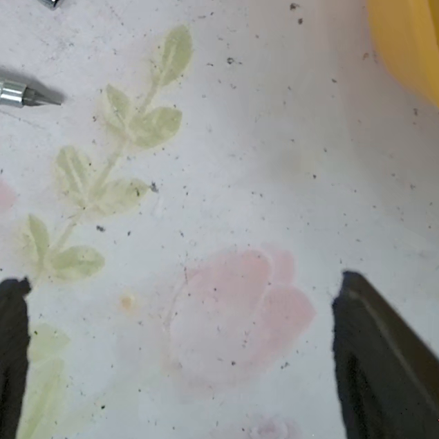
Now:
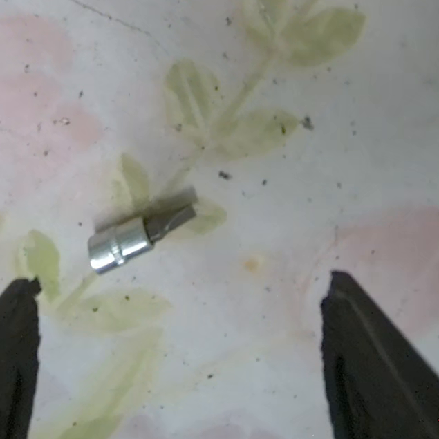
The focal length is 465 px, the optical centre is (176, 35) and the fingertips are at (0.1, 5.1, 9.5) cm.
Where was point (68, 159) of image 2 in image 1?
out of view
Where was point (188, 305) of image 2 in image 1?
[82, 339]
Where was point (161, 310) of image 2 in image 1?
[62, 344]
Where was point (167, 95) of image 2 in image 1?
[58, 170]
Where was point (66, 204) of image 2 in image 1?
out of view
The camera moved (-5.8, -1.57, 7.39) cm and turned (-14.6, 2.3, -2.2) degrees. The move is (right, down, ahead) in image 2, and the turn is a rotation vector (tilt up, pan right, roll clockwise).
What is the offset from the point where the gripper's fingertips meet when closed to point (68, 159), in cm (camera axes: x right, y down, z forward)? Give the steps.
Match in image 1: out of view, so can't triangulate
Depth ~ 13.8 cm
Right of the camera ~ -3.2 cm
Down from the camera ~ 3.4 cm
Offset = (right, down, depth) - fingertips = (-3.2, 3.4, 13.8) - (0.1, 5.1, 9.5) = (-3.3, -1.7, 4.3) cm
If I closed now, would that point be between the fingertips? no
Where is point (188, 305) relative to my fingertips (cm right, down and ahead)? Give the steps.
Match in image 1: (82, 339)
Lens distortion: small
With the camera's turn undone = (82, 339) rotated by (14.6, -2.3, 2.2) degrees = (66, 189)
Disparity in x = 66 - 188 = -122 px
Pixels from centre = 66 - 176 = -110 px
Depth = (focal length * move right - pixels from centre * move ahead) / disparity = (465 * (-5.8) - (-110) * 7.39) / (-122) = (-2697 - (-812.9)) / (-122) = -1884.1 / (-122) = 15.4 cm
Right of the camera ~ 0.4 cm
Down from the camera ~ 8.3 cm
Offset = (right, down, depth) - fingertips = (0.4, 8.3, 15.4) - (0.1, 5.1, 9.5) = (0.3, 3.2, 5.9) cm
If I closed now, would that point be between the fingertips? no
